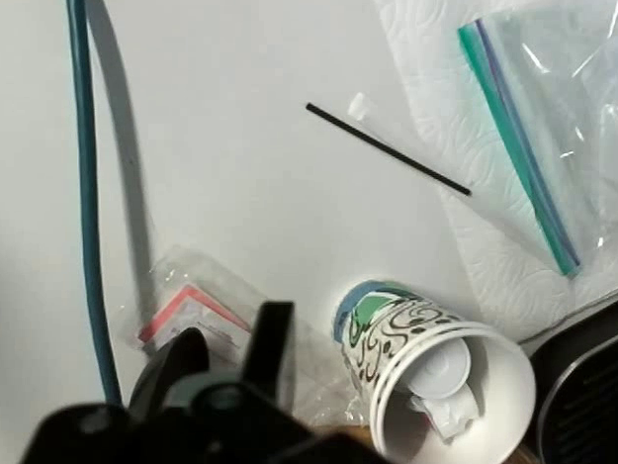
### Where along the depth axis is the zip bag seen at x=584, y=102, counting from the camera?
approx. 0.458 metres

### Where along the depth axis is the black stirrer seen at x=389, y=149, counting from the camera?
approx. 0.431 metres

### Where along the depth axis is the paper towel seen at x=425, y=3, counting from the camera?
approx. 0.415 metres

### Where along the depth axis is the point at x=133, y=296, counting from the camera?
approx. 0.413 metres

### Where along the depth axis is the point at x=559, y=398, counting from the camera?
approx. 0.481 metres

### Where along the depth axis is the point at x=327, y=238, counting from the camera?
approx. 0.437 metres

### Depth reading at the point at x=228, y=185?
approx. 0.413 metres

